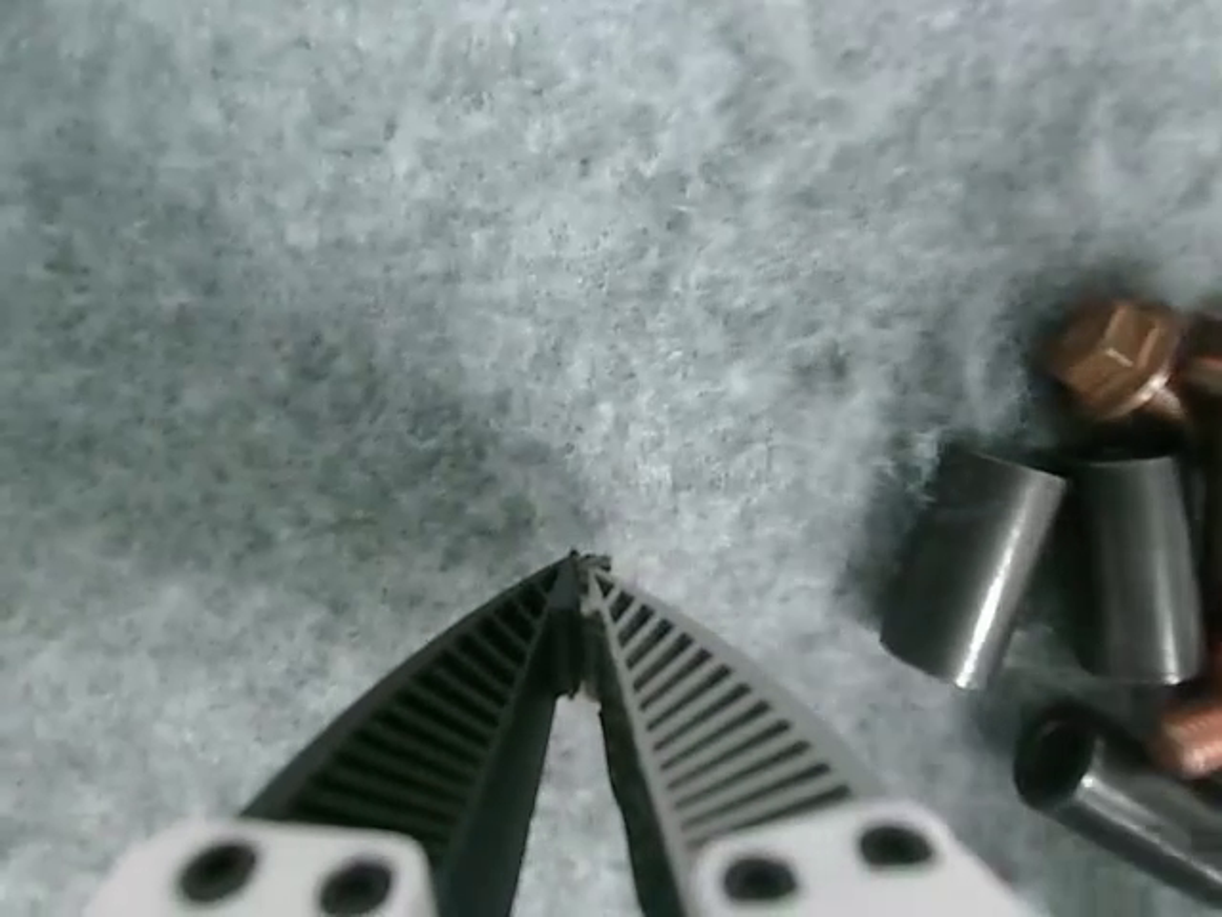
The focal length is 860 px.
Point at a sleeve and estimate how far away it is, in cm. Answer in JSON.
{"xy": [969, 566], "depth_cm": 12.6}
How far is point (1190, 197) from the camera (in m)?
0.130
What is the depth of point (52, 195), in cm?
13.3
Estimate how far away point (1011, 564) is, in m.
0.125
